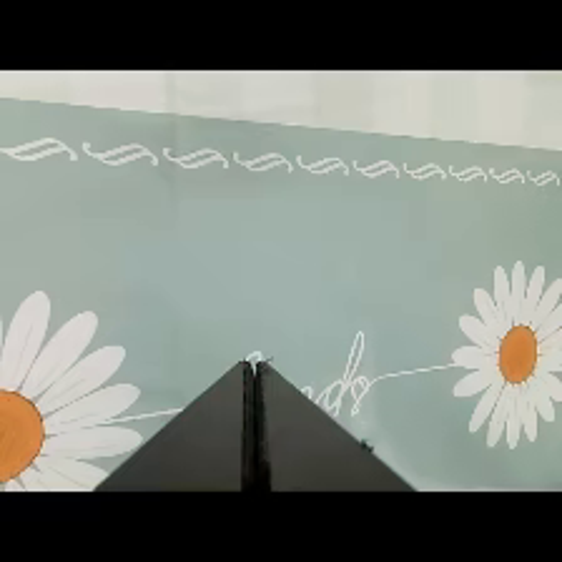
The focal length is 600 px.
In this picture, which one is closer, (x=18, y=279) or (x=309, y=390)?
(x=18, y=279)

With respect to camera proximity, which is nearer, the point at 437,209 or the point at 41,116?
the point at 41,116

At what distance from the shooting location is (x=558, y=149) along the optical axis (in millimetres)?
398

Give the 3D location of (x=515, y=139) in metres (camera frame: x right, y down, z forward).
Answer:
(0.159, -0.095, 0.378)

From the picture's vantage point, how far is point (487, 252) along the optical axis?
372mm

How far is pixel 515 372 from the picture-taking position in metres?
0.391

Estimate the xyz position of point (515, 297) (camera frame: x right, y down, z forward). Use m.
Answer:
(0.163, 0.004, 0.387)

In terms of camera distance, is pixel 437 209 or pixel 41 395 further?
pixel 437 209

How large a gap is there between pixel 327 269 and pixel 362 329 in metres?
0.041

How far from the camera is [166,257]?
0.884ft

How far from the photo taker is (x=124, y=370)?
10.32 inches

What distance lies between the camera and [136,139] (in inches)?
10.26

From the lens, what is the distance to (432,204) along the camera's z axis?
0.348 meters

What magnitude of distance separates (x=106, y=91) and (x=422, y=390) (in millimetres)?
235

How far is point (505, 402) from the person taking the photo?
1.272 feet

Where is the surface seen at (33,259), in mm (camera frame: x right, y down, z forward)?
(-91, -12, 242)

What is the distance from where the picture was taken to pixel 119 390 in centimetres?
26.2

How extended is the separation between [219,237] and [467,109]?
18.1 cm

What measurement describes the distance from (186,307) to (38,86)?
0.110 m

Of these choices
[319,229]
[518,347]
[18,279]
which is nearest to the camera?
[18,279]

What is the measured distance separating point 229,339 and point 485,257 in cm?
18.0

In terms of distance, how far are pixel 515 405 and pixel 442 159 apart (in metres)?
0.168

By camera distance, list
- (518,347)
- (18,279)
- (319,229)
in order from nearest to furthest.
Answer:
(18,279) → (319,229) → (518,347)
